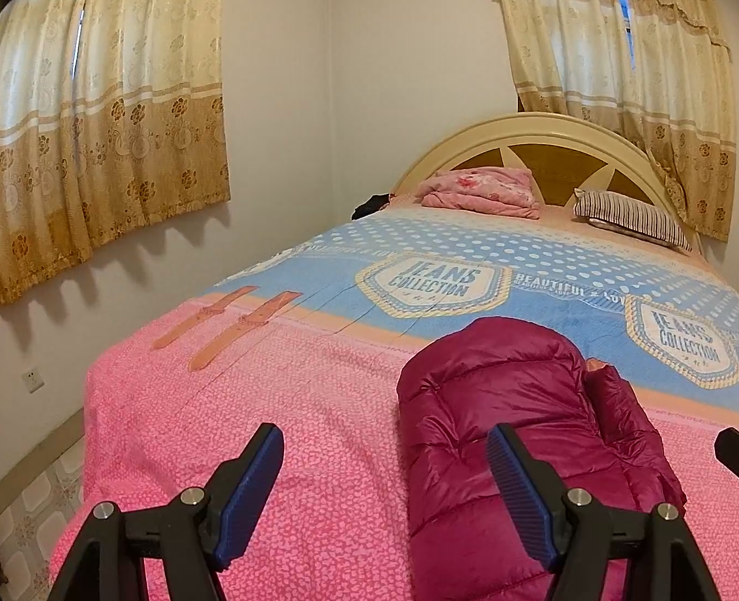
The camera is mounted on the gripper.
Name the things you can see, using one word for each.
Bed, jacket, pillow, headboard, curtains, quilt, wall, floor, outlet
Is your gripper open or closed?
It is open.
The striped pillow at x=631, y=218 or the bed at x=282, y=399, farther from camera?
the striped pillow
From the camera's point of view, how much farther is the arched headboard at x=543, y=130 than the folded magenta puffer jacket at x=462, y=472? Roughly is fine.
1.28 m
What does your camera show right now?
A bedroom with a large bed covered in a pink and blue spread, a puffy magenta jacket lying on it, and patterned curtains on the walls behind.
